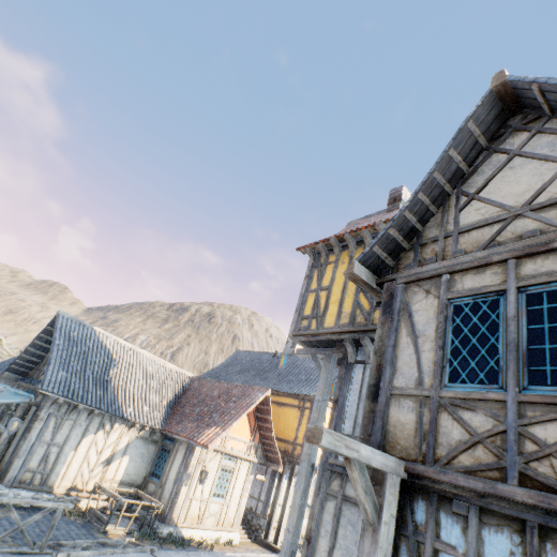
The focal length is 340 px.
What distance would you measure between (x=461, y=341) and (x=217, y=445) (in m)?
12.1

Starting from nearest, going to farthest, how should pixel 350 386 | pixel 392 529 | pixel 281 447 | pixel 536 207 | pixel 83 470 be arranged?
pixel 392 529
pixel 536 207
pixel 350 386
pixel 83 470
pixel 281 447

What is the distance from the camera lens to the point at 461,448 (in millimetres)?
3991

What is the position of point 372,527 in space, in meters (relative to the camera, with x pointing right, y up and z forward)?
(1.08, -2.91, 3.92)

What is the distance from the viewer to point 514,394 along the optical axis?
12.7 ft

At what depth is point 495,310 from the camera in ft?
15.0

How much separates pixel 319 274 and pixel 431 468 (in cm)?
694

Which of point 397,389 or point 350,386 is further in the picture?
point 350,386

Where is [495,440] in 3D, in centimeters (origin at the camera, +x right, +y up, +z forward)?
(236, -179, 381)

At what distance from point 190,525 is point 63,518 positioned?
457 cm

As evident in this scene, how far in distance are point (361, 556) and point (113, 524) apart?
11037mm

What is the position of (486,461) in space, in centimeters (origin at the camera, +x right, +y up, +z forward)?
(225, -199, 377)

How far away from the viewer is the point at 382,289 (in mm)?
6526

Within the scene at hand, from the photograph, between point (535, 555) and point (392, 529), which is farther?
point (392, 529)

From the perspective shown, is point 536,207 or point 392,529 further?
point 536,207

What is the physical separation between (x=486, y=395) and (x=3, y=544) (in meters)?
10.8

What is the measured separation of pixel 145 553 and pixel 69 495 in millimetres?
4072

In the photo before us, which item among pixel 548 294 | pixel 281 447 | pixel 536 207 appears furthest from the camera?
pixel 281 447

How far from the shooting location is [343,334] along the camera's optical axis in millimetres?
8761

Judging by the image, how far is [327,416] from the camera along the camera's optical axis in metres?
17.5

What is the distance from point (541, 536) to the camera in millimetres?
3305

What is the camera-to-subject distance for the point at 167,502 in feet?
40.5

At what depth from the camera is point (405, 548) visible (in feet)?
13.3
